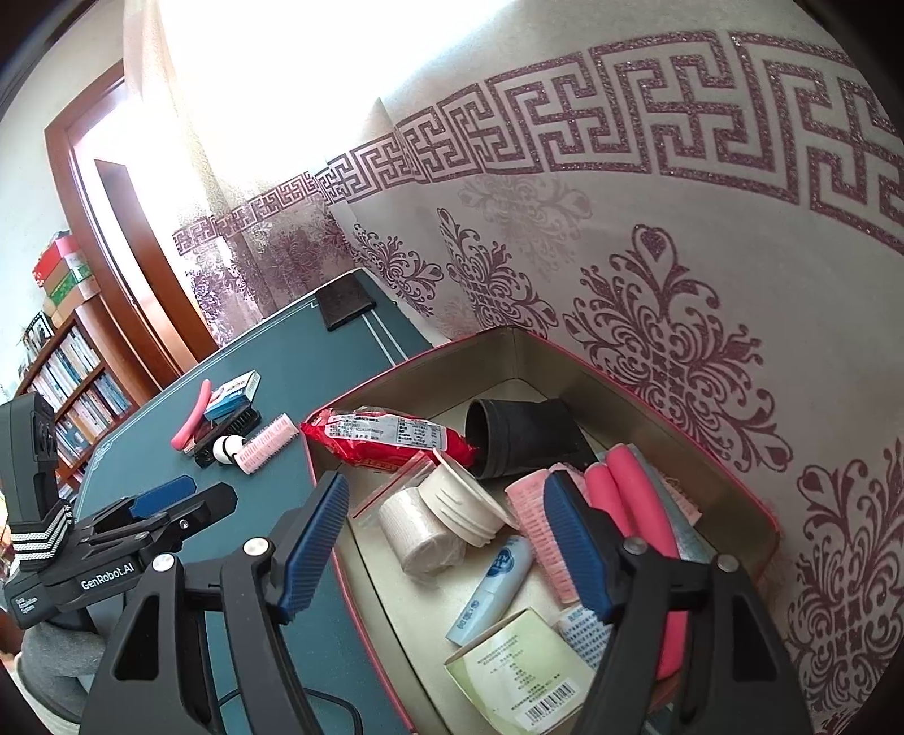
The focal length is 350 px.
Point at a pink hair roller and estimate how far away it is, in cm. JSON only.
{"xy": [281, 429], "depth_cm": 31.1}
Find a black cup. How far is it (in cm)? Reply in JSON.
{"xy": [516, 437], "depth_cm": 19.7}
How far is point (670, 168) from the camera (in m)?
0.078
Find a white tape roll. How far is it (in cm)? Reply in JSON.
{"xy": [425, 547], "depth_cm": 16.2}
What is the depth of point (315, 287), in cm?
63.5
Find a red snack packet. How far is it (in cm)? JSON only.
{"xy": [365, 437], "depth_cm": 20.7}
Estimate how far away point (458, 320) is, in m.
0.346
